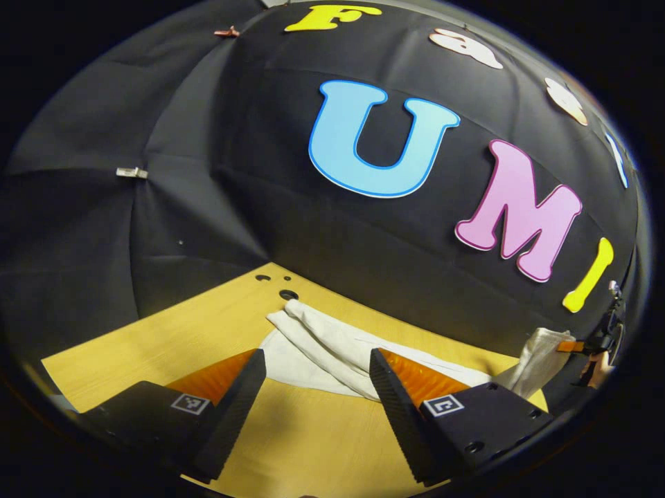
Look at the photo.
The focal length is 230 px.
Find the real distance, not the image one, between the trousers located at (320,342) and the table located at (188,339).
1. 10.3 in
2. 22.4 in
3. 48.5 in
4. 105.1 in
1.

Depth to the table located at (188,339), please.
1. 11.3 in
2. 5.4 in
1.

Which is closer to where the photo was taken from, the trousers located at (320,342) or the spot at pixel (229,236)?
1. the trousers located at (320,342)
2. the spot at pixel (229,236)
1.

Find the distance between the spot at pixel (168,317) and the camera.
1. 12.1 in
2. 48.8 in
3. 24.3 in
1.

How much depth separates the spot at pixel (215,329) from the spot at pixel (375,169)?
1. 9.6 in
2. 4.8 in
2.

From this vantage point, how far off is the spot at pixel (138,213)?
1. 10.5 in
2. 18.7 in
2.

In this picture, how far from the camera is the spot at pixel (319,196)?
1. 21.2 in
2. 9.7 in
1.

